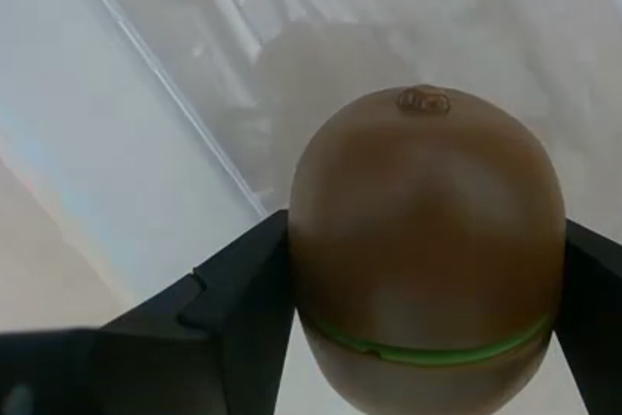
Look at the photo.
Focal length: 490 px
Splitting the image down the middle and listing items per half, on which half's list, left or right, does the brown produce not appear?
Left.

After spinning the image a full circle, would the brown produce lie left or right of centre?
Right.

